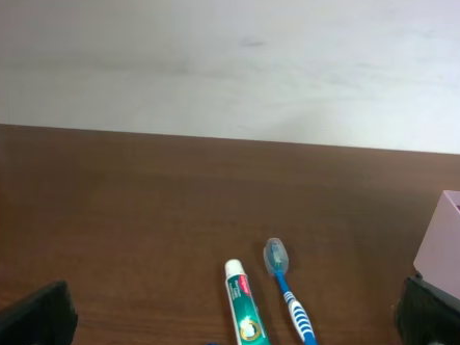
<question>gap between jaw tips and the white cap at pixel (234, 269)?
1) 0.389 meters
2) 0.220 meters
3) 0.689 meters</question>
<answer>2)</answer>
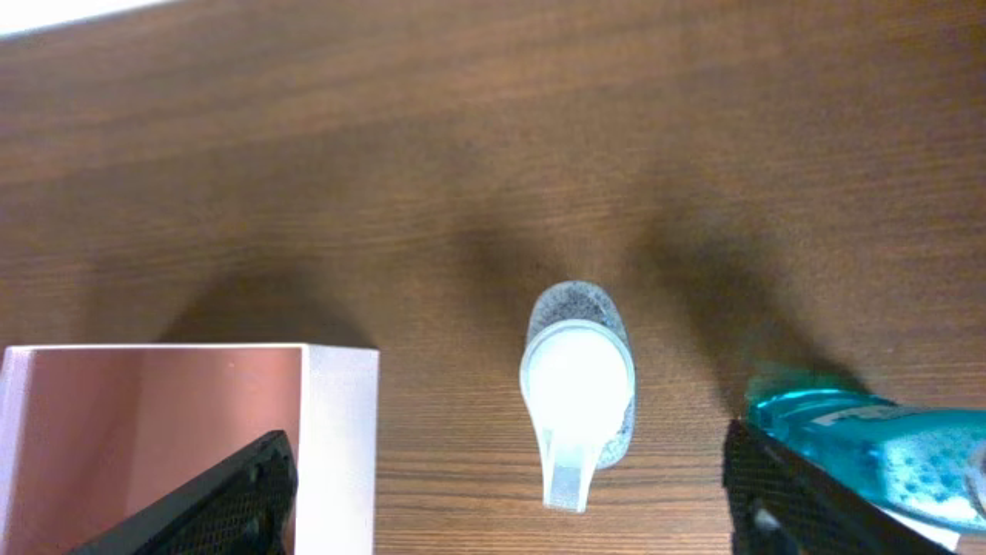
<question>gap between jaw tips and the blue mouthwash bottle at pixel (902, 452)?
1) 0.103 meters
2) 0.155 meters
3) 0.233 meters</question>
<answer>2)</answer>
